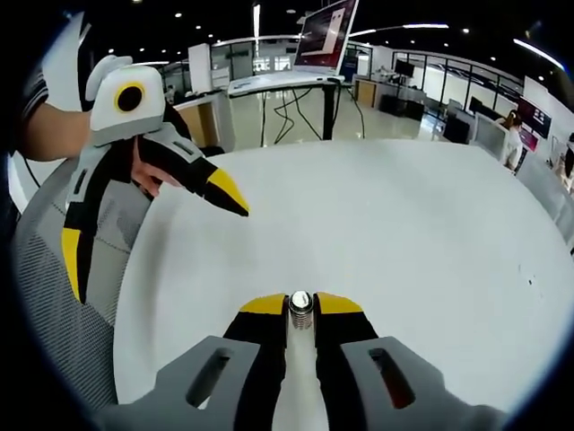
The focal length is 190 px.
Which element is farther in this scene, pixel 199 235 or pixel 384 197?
pixel 384 197

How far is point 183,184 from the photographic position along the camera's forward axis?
0.15 m

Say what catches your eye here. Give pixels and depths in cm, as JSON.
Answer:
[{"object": "upright pin", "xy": [300, 306], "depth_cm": 11.2}]

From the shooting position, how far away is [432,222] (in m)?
0.22

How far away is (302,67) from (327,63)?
0.17 m

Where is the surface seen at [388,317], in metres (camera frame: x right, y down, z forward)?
(0.086, 0.094, 0.137)

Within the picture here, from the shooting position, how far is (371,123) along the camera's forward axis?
3.21 m

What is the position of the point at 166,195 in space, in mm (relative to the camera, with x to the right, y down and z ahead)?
(-230, -32, 287)

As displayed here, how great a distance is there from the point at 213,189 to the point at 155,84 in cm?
10.9

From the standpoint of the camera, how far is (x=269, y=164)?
34.0 cm

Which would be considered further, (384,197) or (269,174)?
(269,174)

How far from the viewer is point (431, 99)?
3400 millimetres

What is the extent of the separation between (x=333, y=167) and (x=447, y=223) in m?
0.22

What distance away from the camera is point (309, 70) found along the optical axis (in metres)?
0.43

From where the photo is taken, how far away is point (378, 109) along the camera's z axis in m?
4.01

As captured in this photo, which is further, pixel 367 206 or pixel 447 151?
pixel 447 151

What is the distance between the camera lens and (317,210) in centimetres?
24.4

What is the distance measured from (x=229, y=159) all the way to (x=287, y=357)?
359 millimetres
